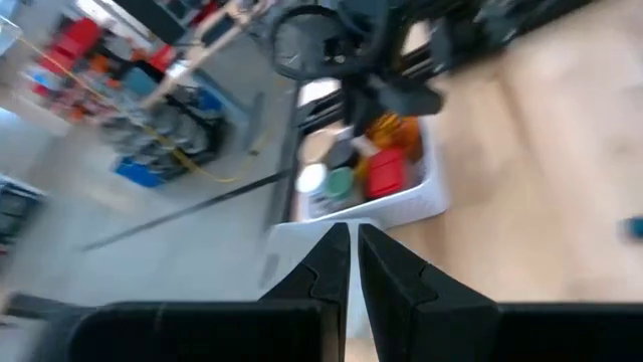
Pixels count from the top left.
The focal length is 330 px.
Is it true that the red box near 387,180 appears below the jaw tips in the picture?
no

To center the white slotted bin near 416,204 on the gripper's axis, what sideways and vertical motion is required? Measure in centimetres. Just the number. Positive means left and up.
(-10, -11)

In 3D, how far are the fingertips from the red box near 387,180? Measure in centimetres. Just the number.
30

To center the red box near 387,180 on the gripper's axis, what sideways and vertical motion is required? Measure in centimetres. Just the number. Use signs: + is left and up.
(-7, -8)

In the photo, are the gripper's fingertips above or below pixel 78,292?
above

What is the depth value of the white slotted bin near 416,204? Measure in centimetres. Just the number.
40

